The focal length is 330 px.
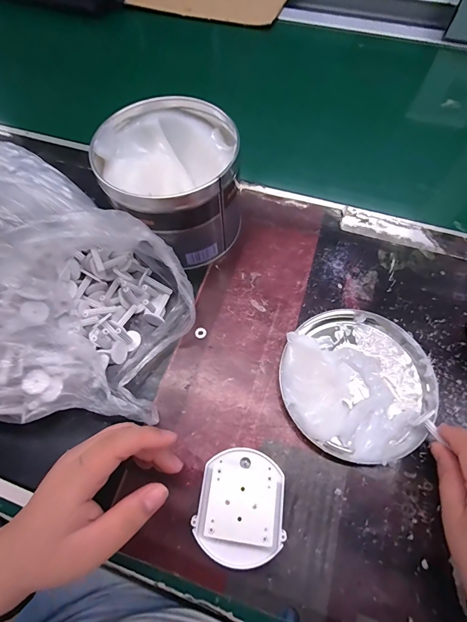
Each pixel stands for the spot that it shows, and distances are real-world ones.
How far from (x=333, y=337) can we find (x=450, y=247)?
0.171 metres

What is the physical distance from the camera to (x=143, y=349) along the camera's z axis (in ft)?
0.981

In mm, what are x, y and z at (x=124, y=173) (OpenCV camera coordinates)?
(-100, -126, 301)

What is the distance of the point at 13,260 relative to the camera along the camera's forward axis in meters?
0.251

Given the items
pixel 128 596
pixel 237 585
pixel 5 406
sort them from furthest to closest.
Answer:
pixel 128 596 > pixel 5 406 > pixel 237 585

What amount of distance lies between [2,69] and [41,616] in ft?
4.412

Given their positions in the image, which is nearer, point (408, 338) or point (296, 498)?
point (296, 498)

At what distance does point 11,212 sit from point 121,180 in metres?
0.097

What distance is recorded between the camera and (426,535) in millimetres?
239

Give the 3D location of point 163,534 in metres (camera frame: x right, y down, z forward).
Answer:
(-0.052, 0.165, 0.241)

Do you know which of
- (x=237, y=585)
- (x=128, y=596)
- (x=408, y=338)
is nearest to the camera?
(x=237, y=585)

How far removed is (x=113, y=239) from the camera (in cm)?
25.9

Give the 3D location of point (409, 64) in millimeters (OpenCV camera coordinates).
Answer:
(311, -435, 578)

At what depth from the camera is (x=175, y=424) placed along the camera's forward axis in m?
0.280

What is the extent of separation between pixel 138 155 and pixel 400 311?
297 mm

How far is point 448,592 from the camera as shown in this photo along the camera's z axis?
0.225 m

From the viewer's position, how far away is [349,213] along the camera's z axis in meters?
0.373

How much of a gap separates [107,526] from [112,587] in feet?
0.838

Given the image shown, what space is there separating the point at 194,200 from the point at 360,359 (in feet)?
0.663

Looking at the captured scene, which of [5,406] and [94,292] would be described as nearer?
[5,406]

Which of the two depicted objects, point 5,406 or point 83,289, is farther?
point 83,289

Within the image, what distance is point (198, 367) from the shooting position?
0.300m

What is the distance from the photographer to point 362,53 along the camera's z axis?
1.855 feet
